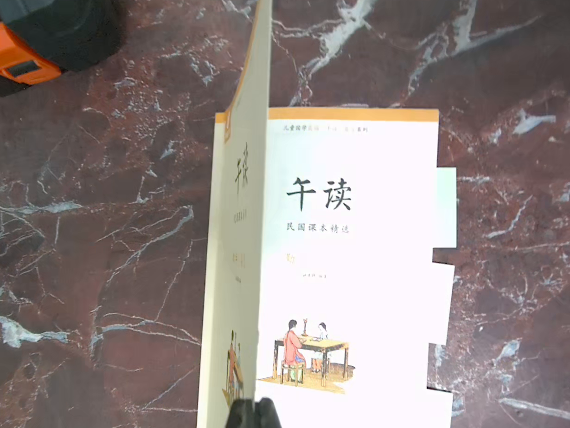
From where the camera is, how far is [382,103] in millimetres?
239

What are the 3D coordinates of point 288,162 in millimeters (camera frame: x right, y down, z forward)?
(1, -36, 239)

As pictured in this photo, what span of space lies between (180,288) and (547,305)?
0.841 feet

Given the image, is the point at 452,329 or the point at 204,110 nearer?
the point at 452,329

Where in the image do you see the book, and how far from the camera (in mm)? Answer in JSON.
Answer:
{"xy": [346, 294], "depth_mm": 228}

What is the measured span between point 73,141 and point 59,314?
0.458ft

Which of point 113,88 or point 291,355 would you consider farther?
point 113,88

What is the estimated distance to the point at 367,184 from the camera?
23.4 centimetres

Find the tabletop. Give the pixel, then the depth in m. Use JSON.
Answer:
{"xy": [0, 294], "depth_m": 0.247}

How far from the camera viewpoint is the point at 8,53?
20.2cm

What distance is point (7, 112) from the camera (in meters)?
0.257

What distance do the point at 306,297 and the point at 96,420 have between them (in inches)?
7.92

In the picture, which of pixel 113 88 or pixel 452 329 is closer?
pixel 452 329

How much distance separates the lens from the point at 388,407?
221 millimetres

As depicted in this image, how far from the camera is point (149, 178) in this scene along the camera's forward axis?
0.246 metres

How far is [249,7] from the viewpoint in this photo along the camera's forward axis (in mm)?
250

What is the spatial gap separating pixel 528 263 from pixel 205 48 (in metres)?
0.274

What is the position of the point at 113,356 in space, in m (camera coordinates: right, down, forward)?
(-0.143, 0.110, 0.238)

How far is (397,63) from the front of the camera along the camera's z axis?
240mm
